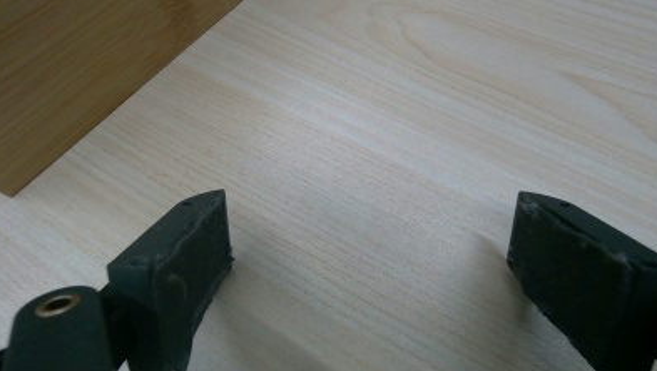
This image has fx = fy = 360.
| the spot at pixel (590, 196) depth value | 109 millimetres |
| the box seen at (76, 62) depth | 113 millimetres |
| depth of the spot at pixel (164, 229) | 70 millimetres |
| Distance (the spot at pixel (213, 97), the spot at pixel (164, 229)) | 76 millimetres |
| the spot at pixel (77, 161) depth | 121 millimetres |
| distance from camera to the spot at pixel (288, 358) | 90 millimetres |
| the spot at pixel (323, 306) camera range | 96 millimetres |
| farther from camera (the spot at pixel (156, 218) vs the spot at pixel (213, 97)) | The spot at pixel (213, 97) |
